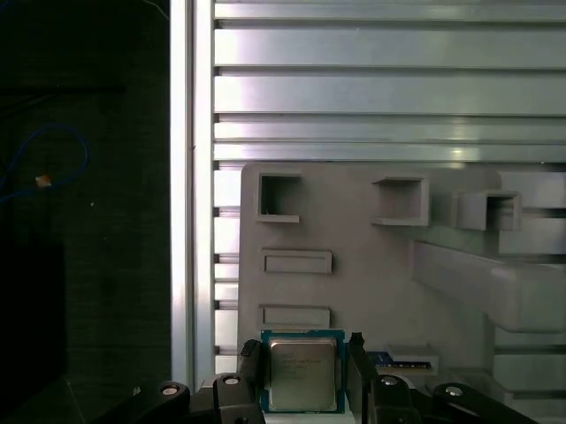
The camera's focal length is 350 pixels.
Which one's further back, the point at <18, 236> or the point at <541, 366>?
point at <18, 236>

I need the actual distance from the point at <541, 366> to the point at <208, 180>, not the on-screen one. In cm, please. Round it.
33

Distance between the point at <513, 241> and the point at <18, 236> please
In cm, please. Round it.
137

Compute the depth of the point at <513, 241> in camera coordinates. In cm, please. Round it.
30

